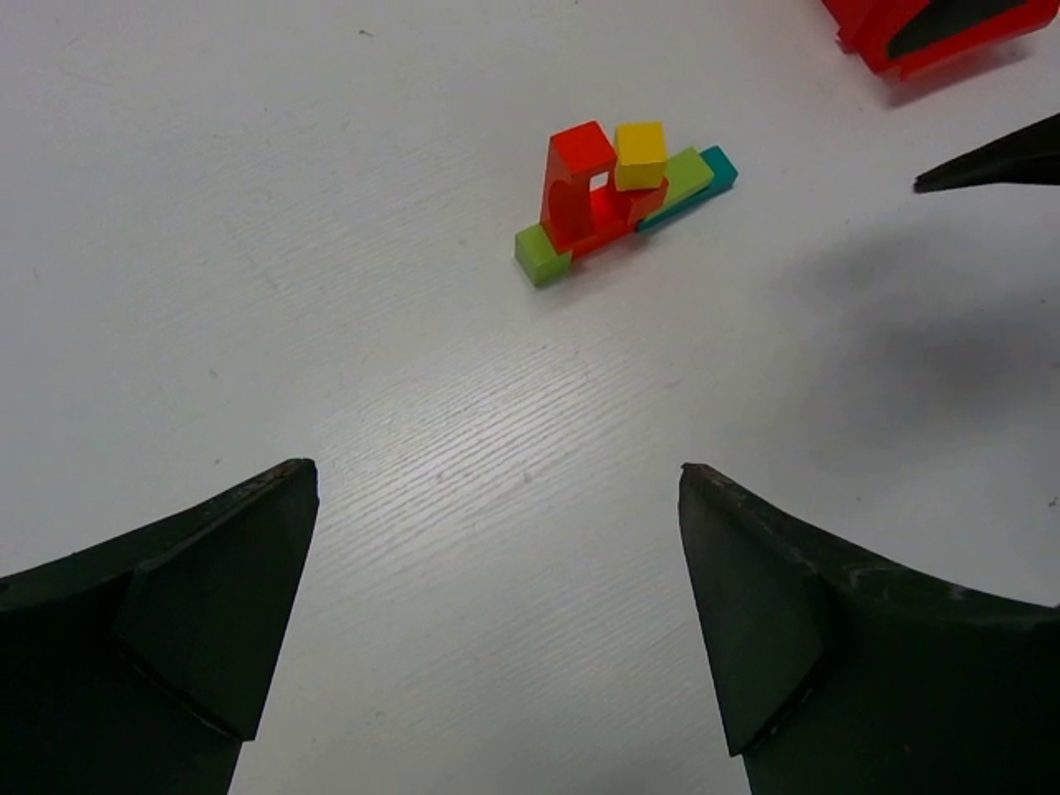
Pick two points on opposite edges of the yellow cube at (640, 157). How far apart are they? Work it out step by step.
Physical size ≈ 3.4 cm
Opposite edges: (640, 123), (640, 189)
Size in pixels = 189 - 123 = 66 px
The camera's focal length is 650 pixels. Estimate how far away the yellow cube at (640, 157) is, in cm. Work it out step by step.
Depth = focal length × physical size / size in pixels = 650 × 3.4 / 66 = 33.5 cm
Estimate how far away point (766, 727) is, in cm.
9.6
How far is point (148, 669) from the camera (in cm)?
8.5
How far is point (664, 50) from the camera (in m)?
0.451
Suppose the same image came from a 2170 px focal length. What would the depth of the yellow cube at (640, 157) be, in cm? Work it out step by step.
Depth = focal length × physical size / size in pixels = 2170 × 3.4 / 66 = 111.8 cm
